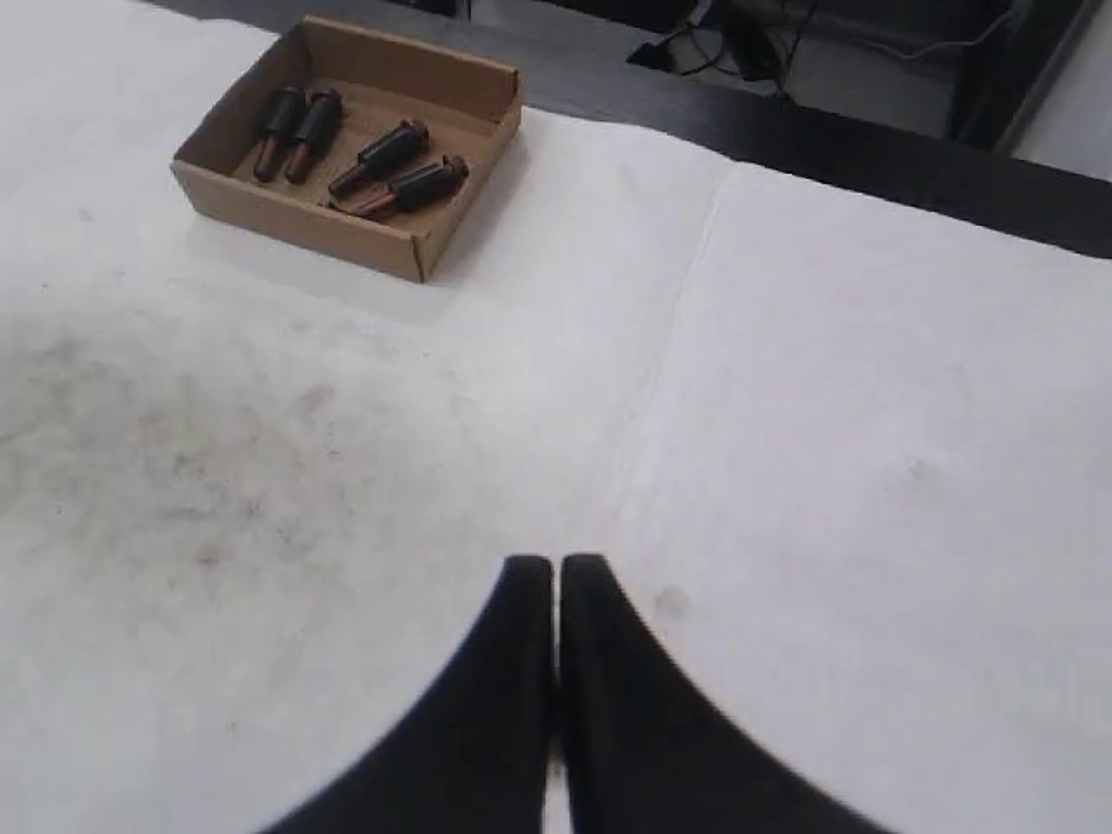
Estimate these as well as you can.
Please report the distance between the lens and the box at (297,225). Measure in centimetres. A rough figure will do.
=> Approximately 48 cm.
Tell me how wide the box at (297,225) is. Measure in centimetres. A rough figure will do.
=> Approximately 17 cm.
